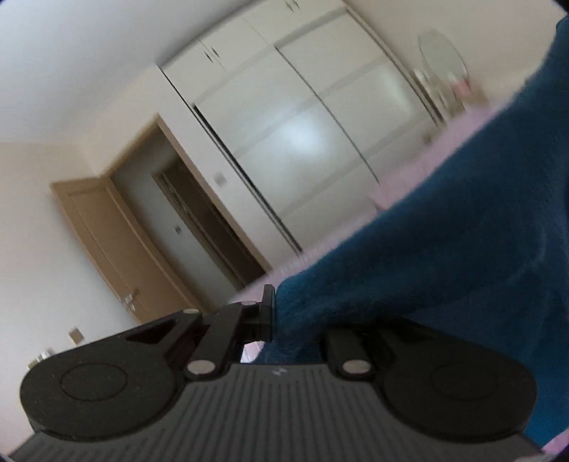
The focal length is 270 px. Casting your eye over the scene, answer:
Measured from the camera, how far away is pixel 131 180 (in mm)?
2768

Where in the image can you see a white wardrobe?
[292,135]

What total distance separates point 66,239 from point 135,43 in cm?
169.7

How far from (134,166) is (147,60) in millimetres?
1203

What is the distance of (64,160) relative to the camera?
1.848 meters

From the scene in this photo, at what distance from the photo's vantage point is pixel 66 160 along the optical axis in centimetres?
187.8

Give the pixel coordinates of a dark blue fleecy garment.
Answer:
[462,242]

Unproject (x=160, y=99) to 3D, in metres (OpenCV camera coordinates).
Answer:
(-1.109, -1.184, 2.069)

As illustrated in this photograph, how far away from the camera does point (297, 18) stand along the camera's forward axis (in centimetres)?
189.4

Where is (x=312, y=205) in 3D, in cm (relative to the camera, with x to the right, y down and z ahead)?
(26.0, -18.8, 217.4)

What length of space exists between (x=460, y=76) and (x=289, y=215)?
5.786 feet

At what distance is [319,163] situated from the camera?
6.947 feet

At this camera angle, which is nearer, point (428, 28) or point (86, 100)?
point (428, 28)

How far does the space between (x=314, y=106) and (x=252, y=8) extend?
3.994 feet

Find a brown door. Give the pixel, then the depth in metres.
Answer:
[107,242], 1.756 metres

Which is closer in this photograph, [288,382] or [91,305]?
[288,382]

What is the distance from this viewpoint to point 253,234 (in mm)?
2207

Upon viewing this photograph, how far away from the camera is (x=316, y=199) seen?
7.106ft

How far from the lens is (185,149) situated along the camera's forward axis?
6.933ft

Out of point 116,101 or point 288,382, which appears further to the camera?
point 116,101
